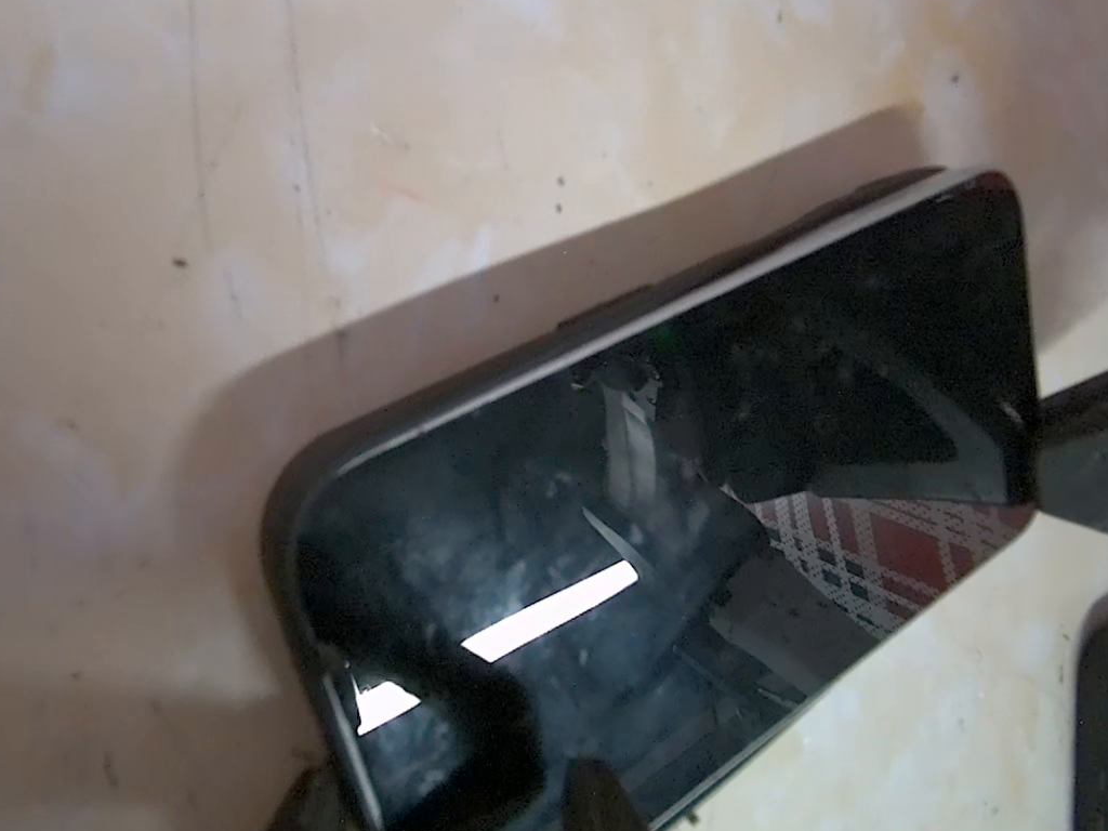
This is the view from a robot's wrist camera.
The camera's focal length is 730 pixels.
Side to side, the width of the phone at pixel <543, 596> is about 71 mm.
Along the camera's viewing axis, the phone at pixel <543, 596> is 98 mm out.
